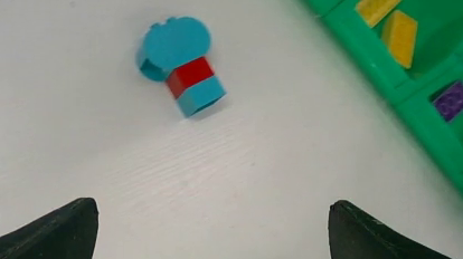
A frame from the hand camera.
Operator: In a horizontally flipped copy of this photo, is the purple lego at column 455, row 98 to the right or left of the yellow brick at column 378, row 3?
Robot: left
Operator: If this picture were rotated 180 degrees, would the purple lego at column 455, row 98 end up to the left or right of the yellow brick at column 378, row 3?
Robot: left
